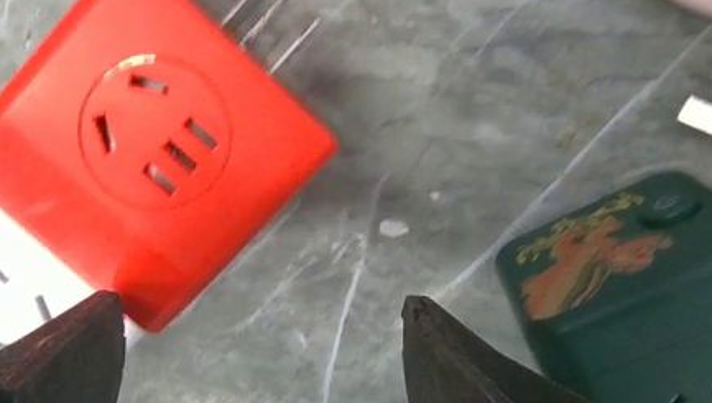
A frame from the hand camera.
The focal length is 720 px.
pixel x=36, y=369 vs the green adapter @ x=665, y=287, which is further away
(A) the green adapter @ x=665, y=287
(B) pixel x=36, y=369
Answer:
(A)
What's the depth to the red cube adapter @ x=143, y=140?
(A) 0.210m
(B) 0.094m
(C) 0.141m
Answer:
(C)
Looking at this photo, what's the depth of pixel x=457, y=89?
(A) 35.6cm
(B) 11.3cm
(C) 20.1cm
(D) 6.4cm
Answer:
(C)
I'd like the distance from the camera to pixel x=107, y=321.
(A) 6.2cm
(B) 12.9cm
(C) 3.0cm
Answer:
(B)
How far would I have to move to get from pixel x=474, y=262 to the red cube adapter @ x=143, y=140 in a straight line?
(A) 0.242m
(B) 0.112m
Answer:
(B)
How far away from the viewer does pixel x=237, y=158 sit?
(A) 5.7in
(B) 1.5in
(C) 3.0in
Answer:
(A)
